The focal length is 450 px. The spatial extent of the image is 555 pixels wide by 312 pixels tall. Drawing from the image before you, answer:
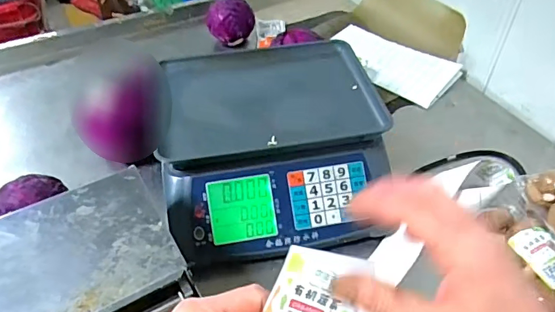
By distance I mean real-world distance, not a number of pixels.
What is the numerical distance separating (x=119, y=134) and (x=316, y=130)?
0.28m

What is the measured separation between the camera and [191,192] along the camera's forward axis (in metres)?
0.61

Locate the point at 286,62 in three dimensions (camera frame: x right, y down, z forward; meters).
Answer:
(0.015, -0.156, 0.754)

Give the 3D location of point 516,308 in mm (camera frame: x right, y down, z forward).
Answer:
(113, 72, 214)

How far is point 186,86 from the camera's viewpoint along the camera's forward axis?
2.282 ft

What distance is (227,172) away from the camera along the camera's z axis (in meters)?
0.62

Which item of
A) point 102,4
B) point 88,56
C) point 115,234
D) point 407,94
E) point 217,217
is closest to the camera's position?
point 115,234

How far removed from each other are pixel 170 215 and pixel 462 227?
45.2 centimetres

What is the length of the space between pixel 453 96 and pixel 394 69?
126 mm

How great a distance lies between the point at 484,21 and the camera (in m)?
0.84

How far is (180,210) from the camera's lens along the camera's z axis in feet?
2.01

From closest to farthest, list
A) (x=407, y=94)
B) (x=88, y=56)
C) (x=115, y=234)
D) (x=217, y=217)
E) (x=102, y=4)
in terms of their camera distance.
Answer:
(x=115, y=234)
(x=217, y=217)
(x=407, y=94)
(x=88, y=56)
(x=102, y=4)

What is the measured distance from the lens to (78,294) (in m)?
0.42

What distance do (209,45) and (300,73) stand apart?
0.41 meters

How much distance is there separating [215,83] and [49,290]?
391 mm

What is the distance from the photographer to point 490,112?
832 millimetres

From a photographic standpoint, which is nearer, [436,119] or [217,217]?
[217,217]

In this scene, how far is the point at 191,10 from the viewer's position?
3.573ft

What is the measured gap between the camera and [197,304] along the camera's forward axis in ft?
0.85

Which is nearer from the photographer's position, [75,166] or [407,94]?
[75,166]

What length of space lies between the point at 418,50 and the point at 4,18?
161.9cm

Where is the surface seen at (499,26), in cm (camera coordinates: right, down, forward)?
(39.8, -23.3, 81.3)
